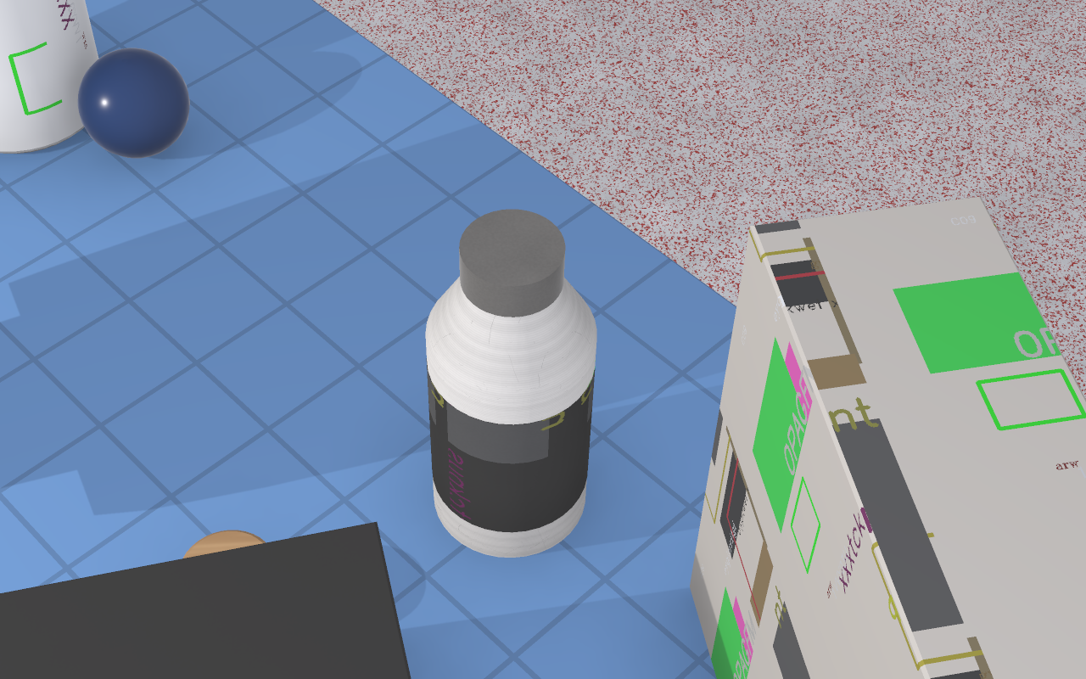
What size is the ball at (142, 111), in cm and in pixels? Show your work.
Actual size: about 4.2 cm
Endpoints: (94, 63), (173, 142)
Apparent size = sqrt((173 - 94)^2 + (142 - 63)^2) = 112 px
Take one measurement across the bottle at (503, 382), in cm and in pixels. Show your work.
Actual size: about 5.0 cm
Endpoints: (428, 378), (593, 387)
Apparent size = sqrt((593 - 428)^2 + (387 - 378)^2) = 165 px
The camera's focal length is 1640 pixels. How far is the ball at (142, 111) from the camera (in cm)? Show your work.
Distance from the camera = focal length * actual size / apparent size = 1640 * 4.2 / 112 = 61.5 cm
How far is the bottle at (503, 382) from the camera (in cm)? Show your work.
Distance from the camera = focal length * actual size / apparent size = 1640 * 5.0 / 165 = 49.7 cm
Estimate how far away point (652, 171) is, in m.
1.706
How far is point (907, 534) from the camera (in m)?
0.346
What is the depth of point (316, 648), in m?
0.445
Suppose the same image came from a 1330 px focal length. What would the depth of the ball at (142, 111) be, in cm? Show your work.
Distance from the camera = focal length * actual size / apparent size = 1330 * 4.2 / 112 = 49.9 cm
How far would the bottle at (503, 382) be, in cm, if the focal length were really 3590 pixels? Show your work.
Distance from the camera = focal length * actual size / apparent size = 3590 * 5.0 / 165 = 108.8 cm
